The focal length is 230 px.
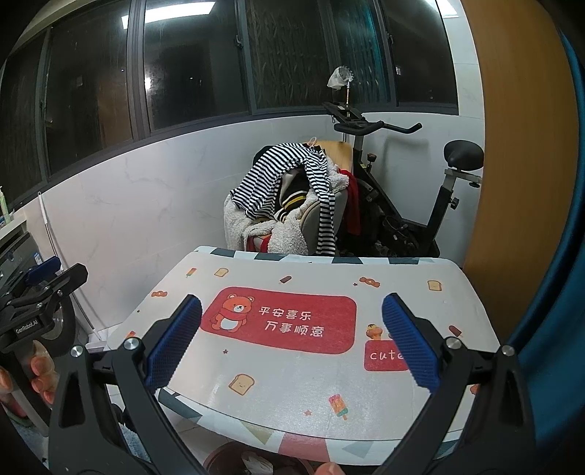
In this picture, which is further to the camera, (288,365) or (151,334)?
(288,365)

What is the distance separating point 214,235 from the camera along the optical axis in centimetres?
133.5

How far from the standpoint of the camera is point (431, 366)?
0.200ft

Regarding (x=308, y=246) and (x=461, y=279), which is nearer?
(x=461, y=279)

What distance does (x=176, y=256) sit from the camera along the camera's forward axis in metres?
1.25

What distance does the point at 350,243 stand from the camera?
121.3 centimetres

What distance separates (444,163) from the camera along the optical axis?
100.3 centimetres

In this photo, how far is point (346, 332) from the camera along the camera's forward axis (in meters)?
0.45

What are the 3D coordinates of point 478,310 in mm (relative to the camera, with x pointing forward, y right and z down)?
(403, 473, 194)

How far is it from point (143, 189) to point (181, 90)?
663mm

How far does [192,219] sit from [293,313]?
96.0 centimetres

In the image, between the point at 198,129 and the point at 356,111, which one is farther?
the point at 356,111

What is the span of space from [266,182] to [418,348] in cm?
102.8

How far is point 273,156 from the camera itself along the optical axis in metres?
1.04

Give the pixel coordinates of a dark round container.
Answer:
(252, 461)

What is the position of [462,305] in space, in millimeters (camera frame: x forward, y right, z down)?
(435, 434, 182)

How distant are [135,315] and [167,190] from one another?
777 mm

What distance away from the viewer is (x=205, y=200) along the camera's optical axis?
4.051 ft
